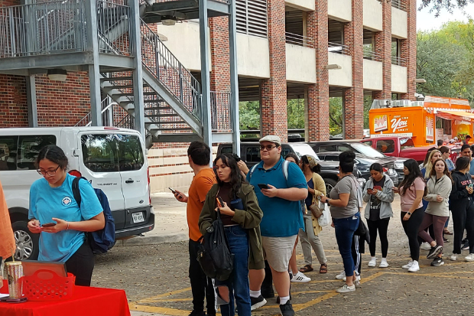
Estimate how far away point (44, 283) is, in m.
4.348
